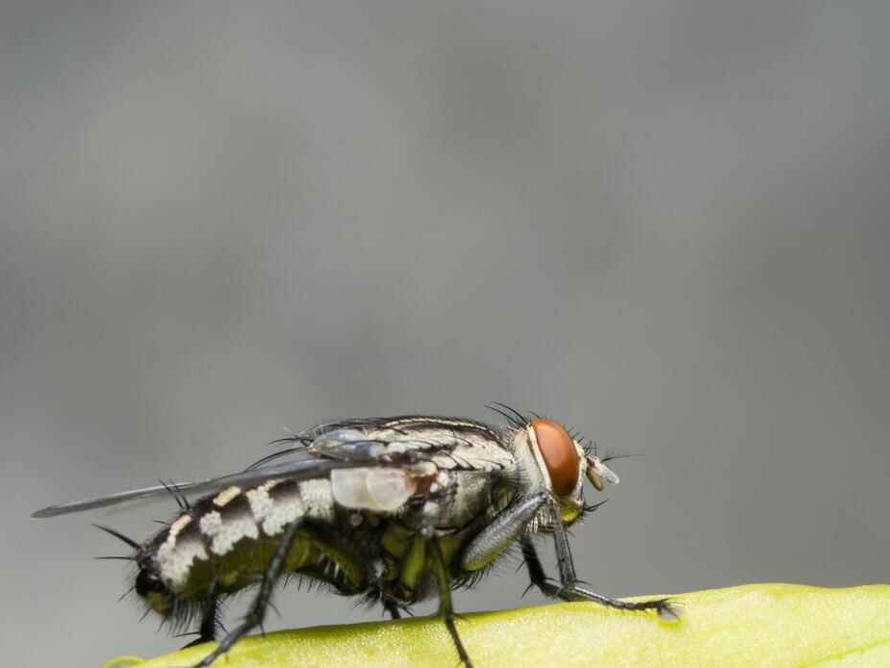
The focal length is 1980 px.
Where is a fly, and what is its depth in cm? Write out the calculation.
Position in the image: (372, 524)
Endpoints: (38, 512), (616, 478)
Apparent size = sqrt((616 - 38)**2 + (512 - 478)**2) = 579 px
Actual size ~ 1.2 cm
Distance = focal length * actual size / apparent size = 1980 * 1.2 / 579 = 4.1 cm
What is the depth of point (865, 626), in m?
0.038
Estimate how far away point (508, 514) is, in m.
0.044
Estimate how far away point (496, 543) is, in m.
0.044
